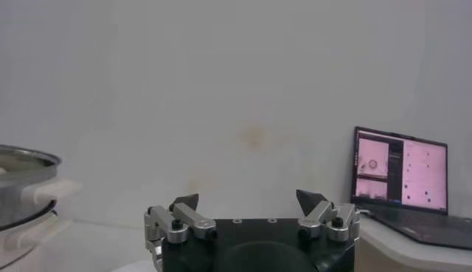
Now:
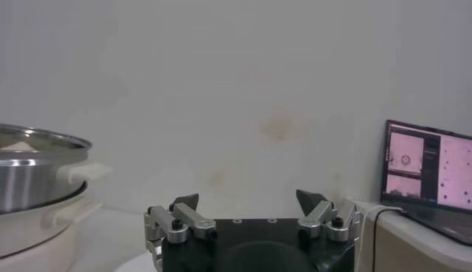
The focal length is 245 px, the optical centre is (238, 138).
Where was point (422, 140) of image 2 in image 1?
[387, 145]
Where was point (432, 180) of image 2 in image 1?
[397, 182]
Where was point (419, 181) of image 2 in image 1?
[385, 183]
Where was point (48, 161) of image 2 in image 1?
[12, 183]
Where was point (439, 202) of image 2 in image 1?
[403, 202]
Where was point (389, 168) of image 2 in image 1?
[358, 172]
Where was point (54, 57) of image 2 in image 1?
[21, 67]
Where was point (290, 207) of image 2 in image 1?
[266, 213]
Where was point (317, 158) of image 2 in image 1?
[291, 164]
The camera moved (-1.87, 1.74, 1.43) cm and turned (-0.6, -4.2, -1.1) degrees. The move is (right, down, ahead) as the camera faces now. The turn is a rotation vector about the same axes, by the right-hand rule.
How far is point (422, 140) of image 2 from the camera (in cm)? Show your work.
Same point in image 1: (387, 145)
Lens distortion: small
With the camera's turn undone = (387, 145) rotated by (0.6, 4.2, 1.1) degrees = (413, 146)
Shift in x = 413 - 422 = -9 px, too small to triangulate
Depth by eye ~ 71.8 cm
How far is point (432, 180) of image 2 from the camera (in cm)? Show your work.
Same point in image 1: (397, 182)
Lens distortion: small
With the camera's turn undone = (397, 182) rotated by (0.6, 4.2, 1.1) degrees = (423, 185)
Shift in x = 423 - 432 = -9 px, too small to triangulate
Depth by eye ~ 70.2 cm
